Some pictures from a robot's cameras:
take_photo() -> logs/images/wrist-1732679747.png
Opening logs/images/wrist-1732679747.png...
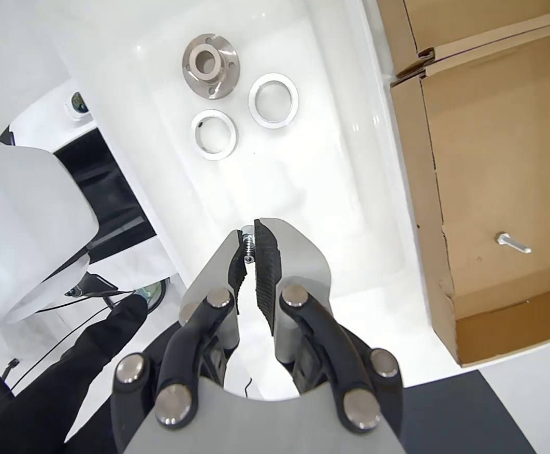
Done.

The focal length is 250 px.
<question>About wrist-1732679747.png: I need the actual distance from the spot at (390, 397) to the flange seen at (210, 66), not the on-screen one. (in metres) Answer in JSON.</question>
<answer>{"answer_m": 0.273}</answer>
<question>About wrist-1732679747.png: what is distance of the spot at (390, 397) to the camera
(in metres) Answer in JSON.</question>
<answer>{"answer_m": 0.062}</answer>
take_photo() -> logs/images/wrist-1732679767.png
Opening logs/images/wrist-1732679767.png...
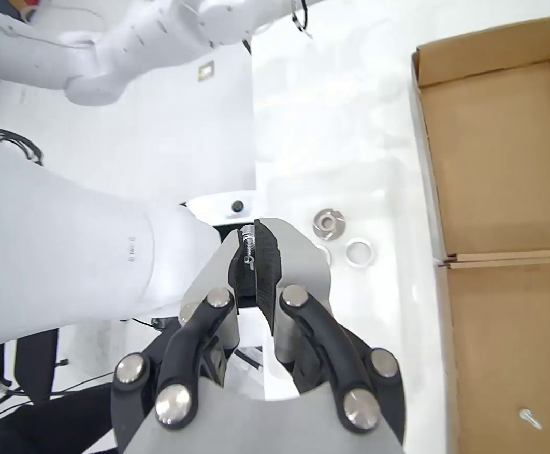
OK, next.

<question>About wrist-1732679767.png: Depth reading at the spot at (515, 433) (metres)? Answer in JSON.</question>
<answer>{"answer_m": 0.287}</answer>
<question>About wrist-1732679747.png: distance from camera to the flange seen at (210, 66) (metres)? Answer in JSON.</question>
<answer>{"answer_m": 0.231}</answer>
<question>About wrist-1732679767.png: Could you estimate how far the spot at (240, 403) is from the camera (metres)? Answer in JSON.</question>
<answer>{"answer_m": 0.056}</answer>
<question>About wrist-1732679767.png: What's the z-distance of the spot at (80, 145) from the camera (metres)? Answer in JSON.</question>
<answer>{"answer_m": 2.005}</answer>
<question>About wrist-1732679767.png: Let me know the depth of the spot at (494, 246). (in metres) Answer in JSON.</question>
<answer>{"answer_m": 0.337}</answer>
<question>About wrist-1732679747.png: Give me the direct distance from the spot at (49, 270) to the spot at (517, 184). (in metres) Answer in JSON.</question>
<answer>{"answer_m": 0.548}</answer>
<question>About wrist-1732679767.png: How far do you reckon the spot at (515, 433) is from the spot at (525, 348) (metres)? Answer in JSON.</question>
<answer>{"answer_m": 0.114}</answer>
